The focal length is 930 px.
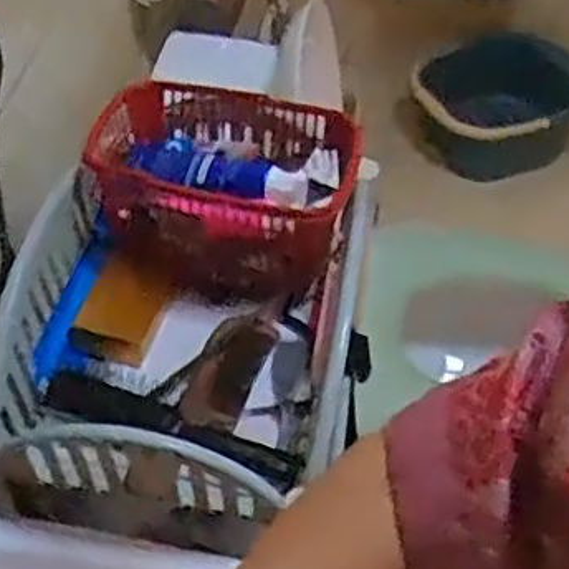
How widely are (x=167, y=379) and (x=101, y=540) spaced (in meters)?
0.132

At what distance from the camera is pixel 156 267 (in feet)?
2.465

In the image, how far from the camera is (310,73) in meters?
1.159

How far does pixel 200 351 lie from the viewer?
716 mm

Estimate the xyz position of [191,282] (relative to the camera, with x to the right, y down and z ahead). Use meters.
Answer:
(-0.077, -0.002, 0.762)

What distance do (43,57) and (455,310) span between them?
681mm

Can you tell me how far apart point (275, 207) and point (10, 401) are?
234 mm

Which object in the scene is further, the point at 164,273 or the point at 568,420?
the point at 164,273

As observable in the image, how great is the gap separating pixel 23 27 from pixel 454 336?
74.8 centimetres

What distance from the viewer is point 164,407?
2.217 ft

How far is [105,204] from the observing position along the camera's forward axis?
0.754 m

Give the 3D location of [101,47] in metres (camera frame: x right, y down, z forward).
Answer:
(-0.248, -0.322, 1.255)

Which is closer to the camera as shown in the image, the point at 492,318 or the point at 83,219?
the point at 83,219

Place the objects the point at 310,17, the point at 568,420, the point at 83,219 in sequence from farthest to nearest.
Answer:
1. the point at 310,17
2. the point at 83,219
3. the point at 568,420

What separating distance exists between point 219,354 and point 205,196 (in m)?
0.124

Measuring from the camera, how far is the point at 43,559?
605 mm

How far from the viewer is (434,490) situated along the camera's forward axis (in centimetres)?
34.8

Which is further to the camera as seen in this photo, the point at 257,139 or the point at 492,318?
the point at 492,318

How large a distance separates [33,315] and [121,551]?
0.605 ft

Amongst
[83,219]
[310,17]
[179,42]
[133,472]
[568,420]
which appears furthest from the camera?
[179,42]

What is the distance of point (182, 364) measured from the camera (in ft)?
2.330

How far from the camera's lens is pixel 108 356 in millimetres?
702

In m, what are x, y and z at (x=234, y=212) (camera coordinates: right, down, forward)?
(-0.037, -0.053, 0.683)
